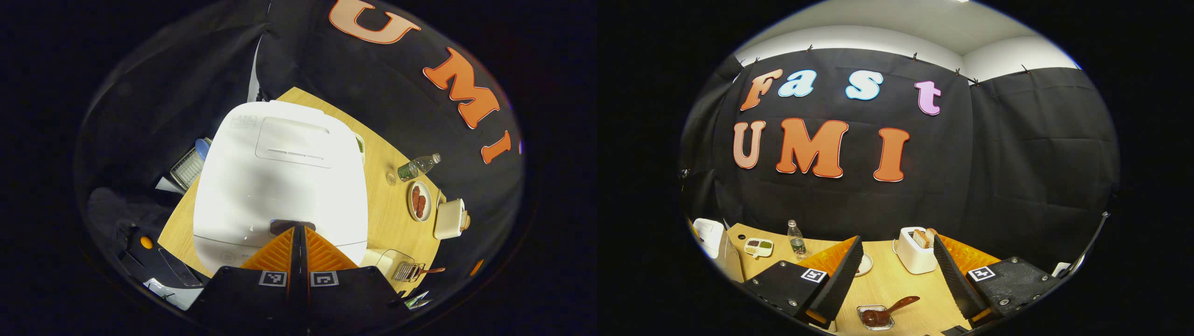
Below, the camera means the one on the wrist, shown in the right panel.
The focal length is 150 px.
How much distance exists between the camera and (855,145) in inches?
28.32

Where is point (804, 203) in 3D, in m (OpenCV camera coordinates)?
(-0.482, 0.194, 0.665)

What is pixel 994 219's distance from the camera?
2.274 ft

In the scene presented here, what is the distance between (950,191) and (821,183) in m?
0.77

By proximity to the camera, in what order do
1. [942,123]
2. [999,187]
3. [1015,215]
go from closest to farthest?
[1015,215] < [999,187] < [942,123]

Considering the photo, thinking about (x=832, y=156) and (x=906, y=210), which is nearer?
(x=832, y=156)

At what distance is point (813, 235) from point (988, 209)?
3.438 feet

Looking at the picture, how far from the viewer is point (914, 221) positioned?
34.38 inches

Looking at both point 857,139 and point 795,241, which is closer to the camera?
point 795,241

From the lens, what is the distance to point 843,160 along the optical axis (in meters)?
0.71

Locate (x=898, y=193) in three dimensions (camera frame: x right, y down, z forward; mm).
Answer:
(9, 148, 819)

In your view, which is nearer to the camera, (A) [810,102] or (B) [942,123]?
(A) [810,102]

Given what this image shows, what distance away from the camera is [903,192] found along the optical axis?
2.719 ft

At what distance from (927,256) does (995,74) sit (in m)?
2.09

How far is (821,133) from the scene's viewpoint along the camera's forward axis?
0.65 m

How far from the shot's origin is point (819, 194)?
2.252 feet

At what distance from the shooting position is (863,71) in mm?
675

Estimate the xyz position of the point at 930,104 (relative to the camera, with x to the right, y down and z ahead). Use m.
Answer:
(0.210, -0.468, 0.831)

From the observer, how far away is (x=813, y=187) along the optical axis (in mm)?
672

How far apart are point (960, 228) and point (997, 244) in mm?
328

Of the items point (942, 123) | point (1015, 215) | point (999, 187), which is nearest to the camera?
point (1015, 215)

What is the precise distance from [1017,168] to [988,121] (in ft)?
1.39

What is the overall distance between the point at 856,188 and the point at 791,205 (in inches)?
15.30
